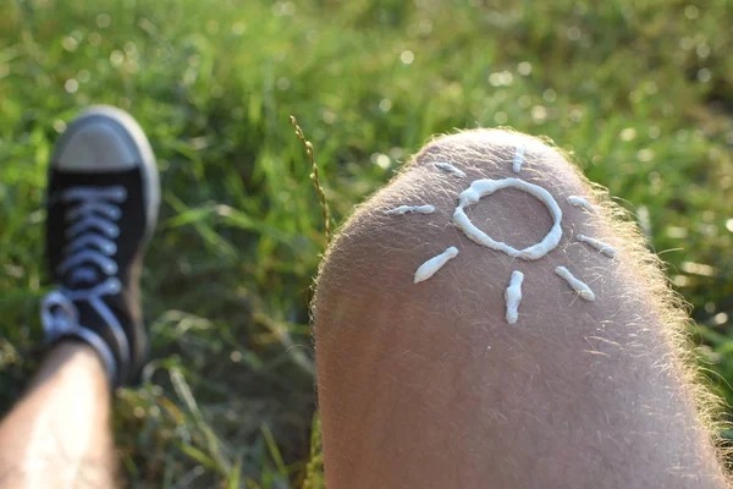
(1) Quick check: how far is the toe cap of shoe @ (x=99, y=142) from the black sneaker @ (x=100, y=236)?
Solution: 3.2 inches
(2) What depth would a depth sensor at the camera report for the cream circle?
Solution: 25.7 inches
(3) Does the black sneaker @ (x=100, y=236) measure wider than 1.9 inches across?
Solution: Yes
